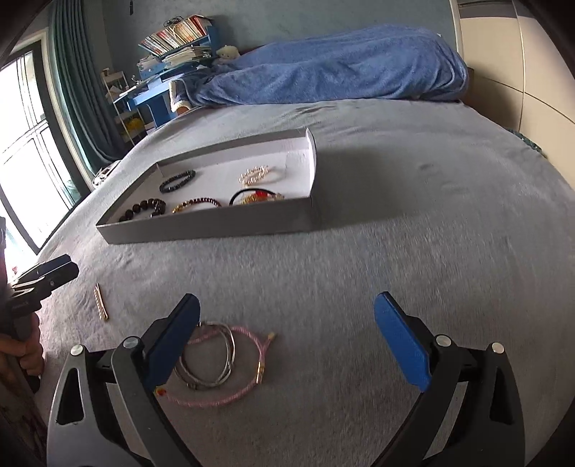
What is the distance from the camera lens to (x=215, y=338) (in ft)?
0.45

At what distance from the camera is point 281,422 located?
89 millimetres

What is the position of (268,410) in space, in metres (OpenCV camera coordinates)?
(-0.009, 0.099, 0.096)

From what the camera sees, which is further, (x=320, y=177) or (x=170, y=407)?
(x=320, y=177)

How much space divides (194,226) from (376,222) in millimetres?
172

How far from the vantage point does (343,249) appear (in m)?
0.18

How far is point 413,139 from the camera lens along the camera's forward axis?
0.33m

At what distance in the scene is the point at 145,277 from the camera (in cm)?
19.1

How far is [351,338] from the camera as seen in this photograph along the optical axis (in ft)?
0.40

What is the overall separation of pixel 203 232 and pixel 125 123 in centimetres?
230.5

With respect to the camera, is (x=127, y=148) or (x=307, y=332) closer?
(x=307, y=332)

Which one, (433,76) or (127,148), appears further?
(127,148)

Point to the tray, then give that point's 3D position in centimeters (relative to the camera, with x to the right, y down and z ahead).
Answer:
(216, 226), at (-6.5, -0.8, 20.2)

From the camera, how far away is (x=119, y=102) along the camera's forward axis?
1384 mm

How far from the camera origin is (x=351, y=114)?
48.3 cm

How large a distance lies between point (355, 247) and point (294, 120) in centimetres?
43.5

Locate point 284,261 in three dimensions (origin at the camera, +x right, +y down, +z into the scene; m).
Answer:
(-0.001, 0.021, 0.179)

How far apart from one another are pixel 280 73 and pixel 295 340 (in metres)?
1.00
